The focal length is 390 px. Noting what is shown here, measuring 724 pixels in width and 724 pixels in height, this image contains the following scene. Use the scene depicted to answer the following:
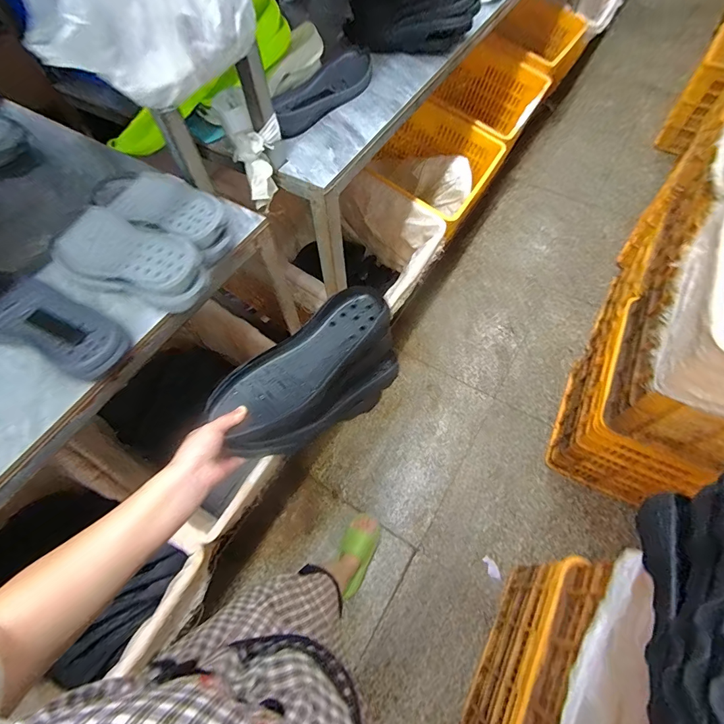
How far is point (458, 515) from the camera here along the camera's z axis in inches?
50.75

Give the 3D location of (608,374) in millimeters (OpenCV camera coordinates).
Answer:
(713, 35, 1135)

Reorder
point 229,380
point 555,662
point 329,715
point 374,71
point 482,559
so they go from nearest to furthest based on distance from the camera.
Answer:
point 329,715
point 229,380
point 555,662
point 374,71
point 482,559

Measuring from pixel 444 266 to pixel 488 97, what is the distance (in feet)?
2.469

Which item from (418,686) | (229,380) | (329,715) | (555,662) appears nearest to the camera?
(329,715)

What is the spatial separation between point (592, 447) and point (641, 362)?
0.317 metres

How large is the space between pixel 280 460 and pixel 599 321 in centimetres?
138.5

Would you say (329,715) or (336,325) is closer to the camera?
(329,715)

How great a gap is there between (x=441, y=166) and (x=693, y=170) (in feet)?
2.901

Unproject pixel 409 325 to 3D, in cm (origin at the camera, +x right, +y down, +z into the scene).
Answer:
(20.2, -15.5, 166.5)

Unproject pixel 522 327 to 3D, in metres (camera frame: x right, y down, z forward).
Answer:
(0.672, -0.144, 1.639)

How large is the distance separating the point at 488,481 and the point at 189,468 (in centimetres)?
111.7

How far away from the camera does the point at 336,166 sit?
28.20 inches

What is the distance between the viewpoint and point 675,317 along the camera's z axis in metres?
0.845

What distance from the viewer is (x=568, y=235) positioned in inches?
74.98

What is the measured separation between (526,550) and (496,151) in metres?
1.375

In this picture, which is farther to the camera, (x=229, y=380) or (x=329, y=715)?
(x=229, y=380)

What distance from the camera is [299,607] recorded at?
2.156 ft

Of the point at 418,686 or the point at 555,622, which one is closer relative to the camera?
the point at 555,622

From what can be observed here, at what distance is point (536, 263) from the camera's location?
182.8 centimetres

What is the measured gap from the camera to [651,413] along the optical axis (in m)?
0.881

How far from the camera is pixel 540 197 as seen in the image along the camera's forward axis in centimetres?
206.6

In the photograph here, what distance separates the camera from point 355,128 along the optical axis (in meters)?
0.777
